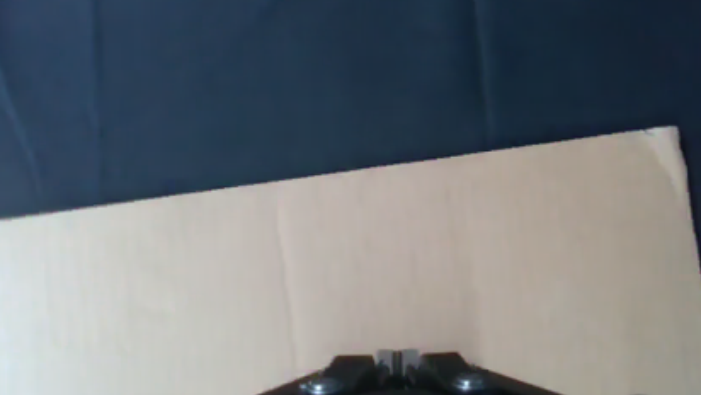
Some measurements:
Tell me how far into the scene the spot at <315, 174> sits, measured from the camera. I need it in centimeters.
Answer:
41.5 cm.
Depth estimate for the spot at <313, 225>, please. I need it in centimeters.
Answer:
41.4 cm.
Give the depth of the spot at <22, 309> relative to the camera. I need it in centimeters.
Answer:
41.6 cm.
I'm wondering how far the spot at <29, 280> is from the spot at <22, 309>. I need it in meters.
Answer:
0.015 m.
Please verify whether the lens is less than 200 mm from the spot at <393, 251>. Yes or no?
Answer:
No.
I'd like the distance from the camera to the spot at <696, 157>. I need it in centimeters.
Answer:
41.3 cm.
